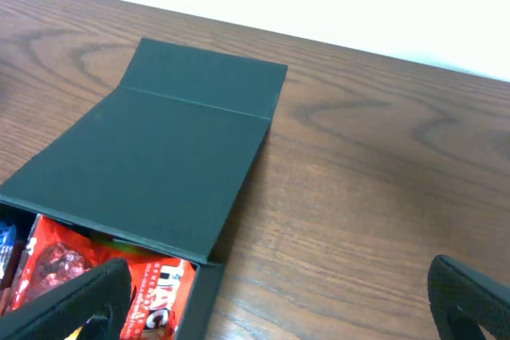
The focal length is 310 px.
Should the jaws be shifted right to match up with the red candy packet @ column 64, row 253? True or false? False.
L/R offset to the lid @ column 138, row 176 from the tips? Left: 13.1 centimeters.
What distance along the pointing axis separates the jaws from the red candy packet @ column 64, row 253? 13.3 centimeters.
I want to know how far the lid is from the camera. 29.1 centimeters.
